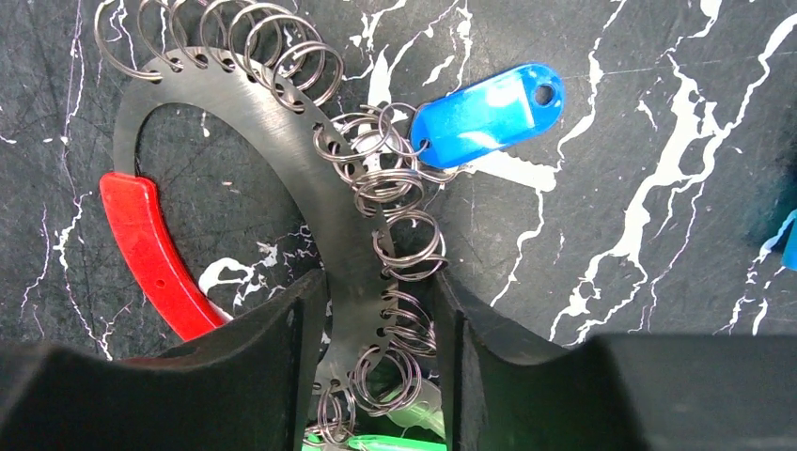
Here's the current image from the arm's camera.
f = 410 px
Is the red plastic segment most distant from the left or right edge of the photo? Right
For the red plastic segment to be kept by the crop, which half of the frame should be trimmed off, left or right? Right
